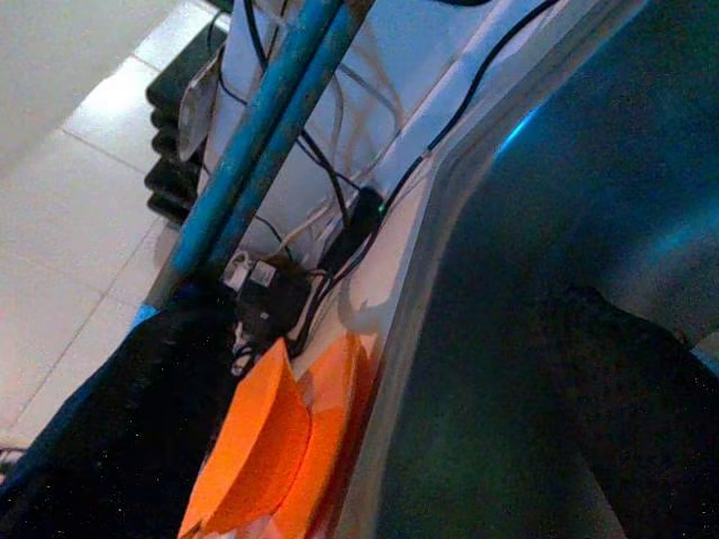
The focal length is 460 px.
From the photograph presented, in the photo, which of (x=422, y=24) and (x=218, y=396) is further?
(x=422, y=24)

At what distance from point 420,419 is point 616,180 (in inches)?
8.04

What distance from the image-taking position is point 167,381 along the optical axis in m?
0.069

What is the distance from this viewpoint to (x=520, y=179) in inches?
12.50

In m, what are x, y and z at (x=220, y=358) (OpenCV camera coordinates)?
(-0.026, 0.018, 0.086)

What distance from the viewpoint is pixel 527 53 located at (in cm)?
33.0

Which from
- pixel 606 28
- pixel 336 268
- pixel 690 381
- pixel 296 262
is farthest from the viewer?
pixel 296 262

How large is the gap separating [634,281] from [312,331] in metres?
0.365

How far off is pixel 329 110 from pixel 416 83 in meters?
0.098

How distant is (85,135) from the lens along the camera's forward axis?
3.111 ft

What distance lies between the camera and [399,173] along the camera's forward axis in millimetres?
503

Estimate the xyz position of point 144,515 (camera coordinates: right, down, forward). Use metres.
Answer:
(-0.029, 0.036, 0.063)

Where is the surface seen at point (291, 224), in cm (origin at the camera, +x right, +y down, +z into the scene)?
(-9.5, -5.8, 67.6)

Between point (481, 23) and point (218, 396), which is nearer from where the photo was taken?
point (218, 396)

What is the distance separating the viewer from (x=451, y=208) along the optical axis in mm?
341

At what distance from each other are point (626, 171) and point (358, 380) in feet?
0.756

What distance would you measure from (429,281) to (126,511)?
0.891ft

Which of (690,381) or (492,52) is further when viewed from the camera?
(492,52)

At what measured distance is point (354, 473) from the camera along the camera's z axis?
26.4 cm

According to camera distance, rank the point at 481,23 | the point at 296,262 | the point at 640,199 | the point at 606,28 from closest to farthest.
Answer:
the point at 606,28 → the point at 640,199 → the point at 481,23 → the point at 296,262

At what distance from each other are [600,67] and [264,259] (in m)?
0.587

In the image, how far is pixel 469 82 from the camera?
394 mm

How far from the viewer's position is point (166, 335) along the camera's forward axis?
2.92 inches
